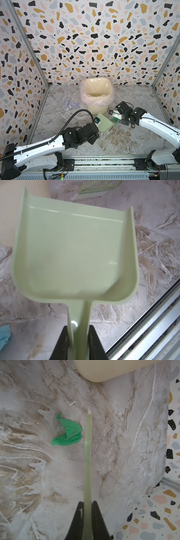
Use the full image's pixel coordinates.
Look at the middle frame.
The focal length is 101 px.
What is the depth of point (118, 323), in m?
0.241
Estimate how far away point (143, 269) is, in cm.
26.6
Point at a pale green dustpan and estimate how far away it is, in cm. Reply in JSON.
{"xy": [72, 250], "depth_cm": 12.2}
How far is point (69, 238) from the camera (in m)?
0.123
